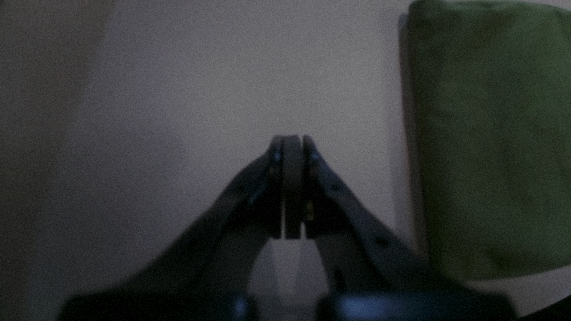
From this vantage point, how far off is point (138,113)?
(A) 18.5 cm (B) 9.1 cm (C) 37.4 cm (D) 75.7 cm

A

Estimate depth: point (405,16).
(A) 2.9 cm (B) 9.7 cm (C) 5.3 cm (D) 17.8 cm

D

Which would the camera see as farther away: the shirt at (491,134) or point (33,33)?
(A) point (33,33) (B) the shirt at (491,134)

A

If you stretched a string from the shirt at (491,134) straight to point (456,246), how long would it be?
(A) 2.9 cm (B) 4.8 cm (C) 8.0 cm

C

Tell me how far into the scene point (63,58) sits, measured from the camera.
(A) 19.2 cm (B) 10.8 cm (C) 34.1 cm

A

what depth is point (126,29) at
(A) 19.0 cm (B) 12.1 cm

A

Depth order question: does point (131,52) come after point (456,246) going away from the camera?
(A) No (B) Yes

B

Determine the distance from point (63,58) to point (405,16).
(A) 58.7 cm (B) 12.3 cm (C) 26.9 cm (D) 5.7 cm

C

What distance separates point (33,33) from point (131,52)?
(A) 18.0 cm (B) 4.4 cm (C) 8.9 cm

C

